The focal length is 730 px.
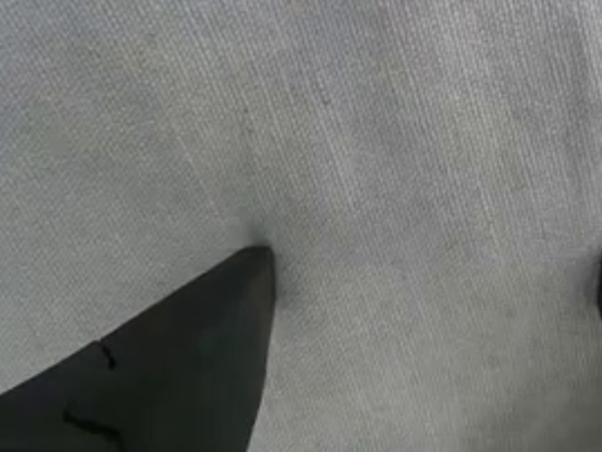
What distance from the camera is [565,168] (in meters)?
0.102

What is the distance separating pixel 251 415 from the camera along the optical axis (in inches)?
3.82

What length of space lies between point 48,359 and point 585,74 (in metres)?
0.095

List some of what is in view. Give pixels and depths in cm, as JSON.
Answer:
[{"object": "napkin", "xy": [457, 57], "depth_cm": 9.8}]

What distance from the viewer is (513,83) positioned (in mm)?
99

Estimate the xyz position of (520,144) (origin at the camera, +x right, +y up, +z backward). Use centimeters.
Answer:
(3.2, 1.2, -10.1)

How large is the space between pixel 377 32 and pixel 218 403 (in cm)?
5.2

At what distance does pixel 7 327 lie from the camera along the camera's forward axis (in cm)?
12.4

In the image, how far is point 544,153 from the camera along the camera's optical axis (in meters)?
0.102

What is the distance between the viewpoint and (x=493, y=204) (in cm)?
10.5

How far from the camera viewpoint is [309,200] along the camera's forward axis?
0.109m

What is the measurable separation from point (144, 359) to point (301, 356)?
4.8 centimetres

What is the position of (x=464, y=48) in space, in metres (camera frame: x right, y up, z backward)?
(0.023, 0.025, -0.098)

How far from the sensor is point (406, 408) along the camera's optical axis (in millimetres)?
121

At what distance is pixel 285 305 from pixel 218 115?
0.105ft
